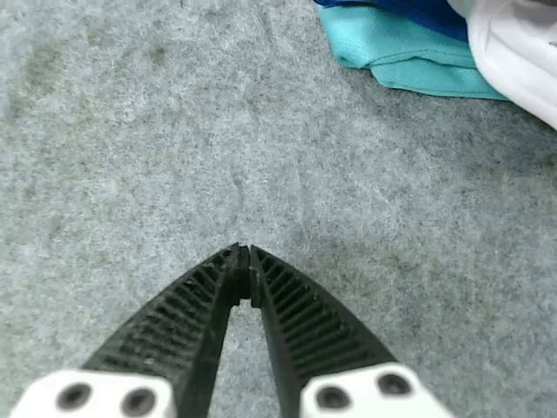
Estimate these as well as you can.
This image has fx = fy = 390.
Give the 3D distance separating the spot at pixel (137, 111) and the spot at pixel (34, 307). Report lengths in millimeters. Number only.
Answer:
87
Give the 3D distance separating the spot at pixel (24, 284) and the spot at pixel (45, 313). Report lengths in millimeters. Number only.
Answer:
15
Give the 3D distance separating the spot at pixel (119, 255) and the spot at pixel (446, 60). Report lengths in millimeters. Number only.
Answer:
145
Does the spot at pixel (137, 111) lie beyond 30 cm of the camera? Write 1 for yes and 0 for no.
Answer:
0
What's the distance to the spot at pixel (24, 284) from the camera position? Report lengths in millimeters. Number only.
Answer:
154
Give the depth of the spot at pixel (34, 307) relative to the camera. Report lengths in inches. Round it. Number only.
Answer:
6
